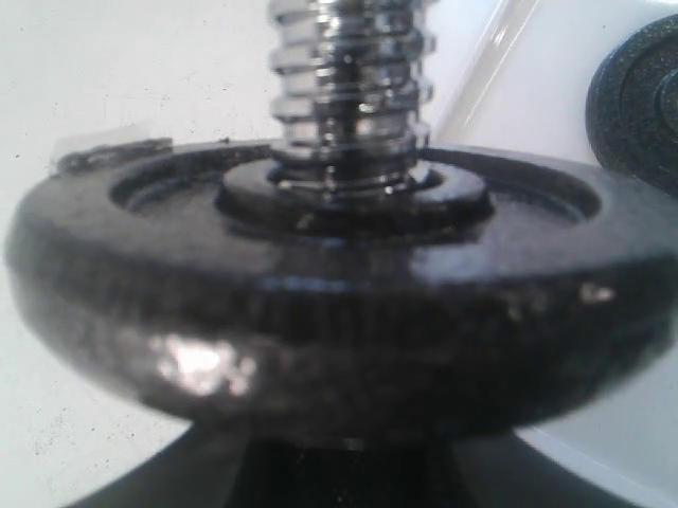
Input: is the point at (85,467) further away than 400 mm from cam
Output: no
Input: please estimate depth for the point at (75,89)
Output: 33.9 cm
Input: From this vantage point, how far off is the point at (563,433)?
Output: 18.7 cm
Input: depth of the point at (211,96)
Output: 29.7 cm
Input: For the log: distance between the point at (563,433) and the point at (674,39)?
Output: 16.7 cm
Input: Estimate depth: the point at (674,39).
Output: 22.0 cm
